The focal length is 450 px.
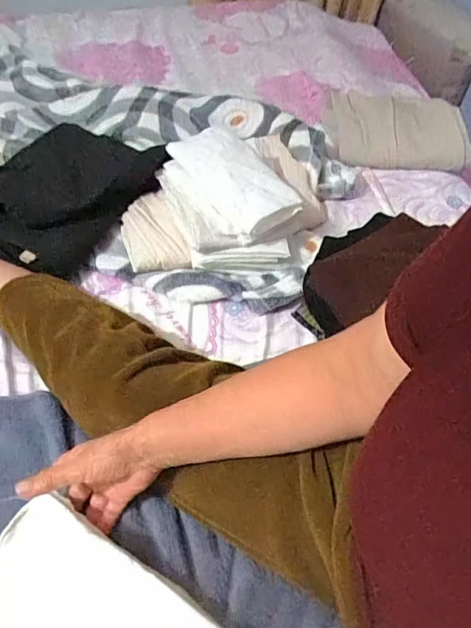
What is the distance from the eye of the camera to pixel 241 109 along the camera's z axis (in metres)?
0.838

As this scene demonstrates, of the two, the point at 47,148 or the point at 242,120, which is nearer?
the point at 47,148

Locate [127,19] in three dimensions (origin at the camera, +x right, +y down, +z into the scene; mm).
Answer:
(-276, -749, 1156)

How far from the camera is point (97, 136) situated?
0.789 meters

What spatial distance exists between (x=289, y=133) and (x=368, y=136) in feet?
0.544

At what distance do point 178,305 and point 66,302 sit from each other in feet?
0.519

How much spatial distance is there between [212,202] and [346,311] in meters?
0.238

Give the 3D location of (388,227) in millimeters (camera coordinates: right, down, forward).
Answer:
(215, -121, 648)

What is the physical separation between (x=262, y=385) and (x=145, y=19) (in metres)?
1.124

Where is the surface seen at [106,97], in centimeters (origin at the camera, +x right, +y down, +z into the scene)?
(-24.0, -40.1, 83.9)

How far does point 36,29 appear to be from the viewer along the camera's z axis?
45.24 inches

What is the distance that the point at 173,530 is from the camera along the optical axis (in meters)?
0.479

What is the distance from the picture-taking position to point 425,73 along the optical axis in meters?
1.539

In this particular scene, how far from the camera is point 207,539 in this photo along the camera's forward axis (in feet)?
1.532

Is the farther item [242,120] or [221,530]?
[242,120]

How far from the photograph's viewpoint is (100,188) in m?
0.690

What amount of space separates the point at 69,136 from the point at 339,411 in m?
0.634

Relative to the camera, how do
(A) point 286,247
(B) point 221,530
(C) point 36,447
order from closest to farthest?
(B) point 221,530 → (C) point 36,447 → (A) point 286,247

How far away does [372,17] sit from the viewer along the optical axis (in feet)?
5.500

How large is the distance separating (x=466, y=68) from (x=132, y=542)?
1749 millimetres

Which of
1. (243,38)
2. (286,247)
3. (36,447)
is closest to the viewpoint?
(36,447)

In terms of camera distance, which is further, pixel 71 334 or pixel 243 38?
pixel 243 38

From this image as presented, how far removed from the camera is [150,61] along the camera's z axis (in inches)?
41.71
